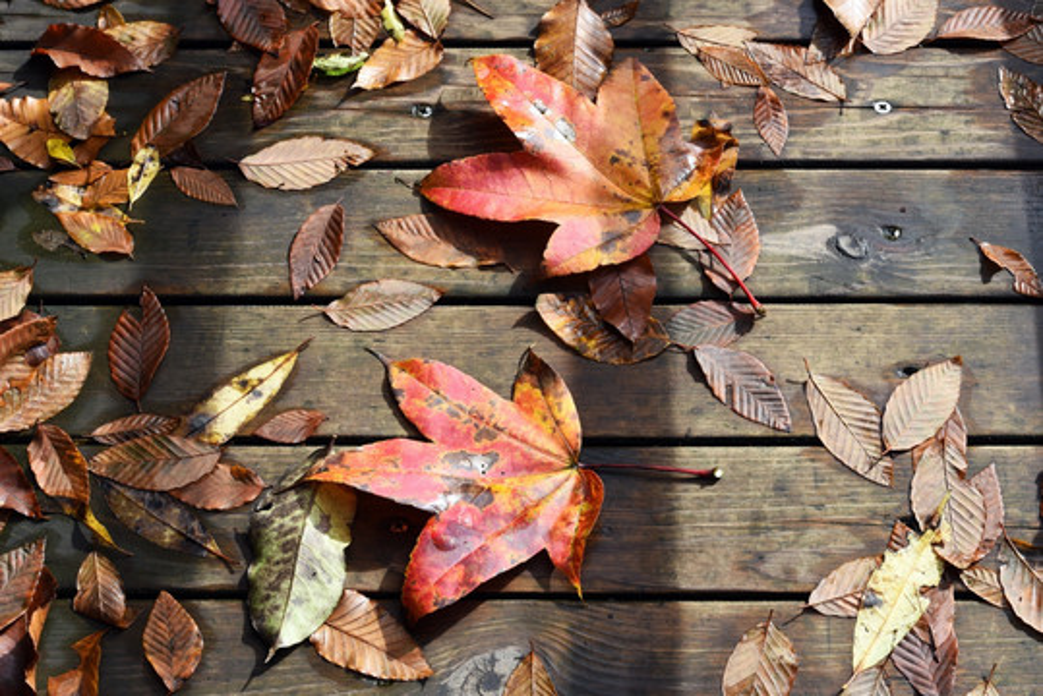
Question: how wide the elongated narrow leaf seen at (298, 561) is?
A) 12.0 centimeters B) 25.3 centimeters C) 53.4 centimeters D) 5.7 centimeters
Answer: D

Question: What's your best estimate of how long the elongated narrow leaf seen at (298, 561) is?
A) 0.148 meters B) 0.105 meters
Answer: B

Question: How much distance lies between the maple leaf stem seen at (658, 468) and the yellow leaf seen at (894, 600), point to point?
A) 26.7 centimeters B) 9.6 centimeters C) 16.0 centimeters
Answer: C

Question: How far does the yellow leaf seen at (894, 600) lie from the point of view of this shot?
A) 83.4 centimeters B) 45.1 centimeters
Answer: A

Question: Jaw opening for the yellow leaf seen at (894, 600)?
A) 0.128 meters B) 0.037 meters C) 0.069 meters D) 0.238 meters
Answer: B

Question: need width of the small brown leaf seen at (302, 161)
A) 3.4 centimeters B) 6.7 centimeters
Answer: A

